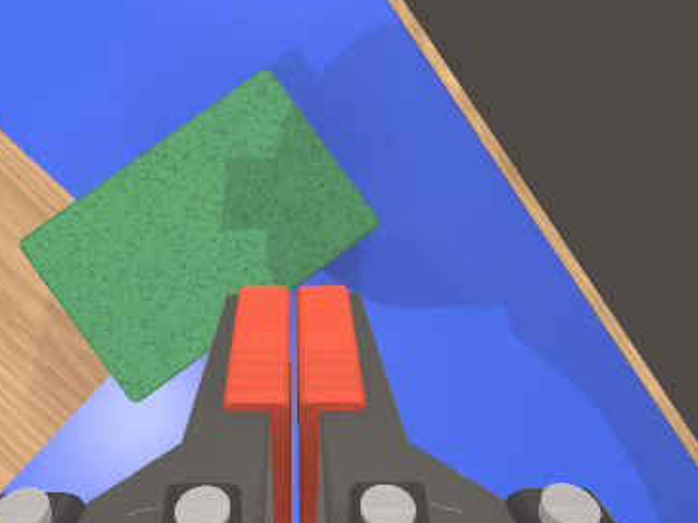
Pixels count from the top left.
Q: For the log: distance between the sponge at (198,232) and the spot at pixel (200,12) (m)? Round it. Return JSON.
A: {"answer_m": 0.09}
Q: Which one is farther, camera-wise: the spot at pixel (495,386) or the spot at pixel (94,295)? Return JSON.
A: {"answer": "spot at pixel (495,386)"}
Q: which is deeper the spot at pixel (438,117) or the sponge at (198,232)
Return JSON.
A: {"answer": "spot at pixel (438,117)"}
Q: So is the spot at pixel (200,12) further from the camera than 0.5 m, would you say? Return JSON.
A: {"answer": false}
Q: What's the z-distance of the spot at pixel (468,60) from the camera (m)? Round it. Return JSON.
A: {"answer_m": 0.89}
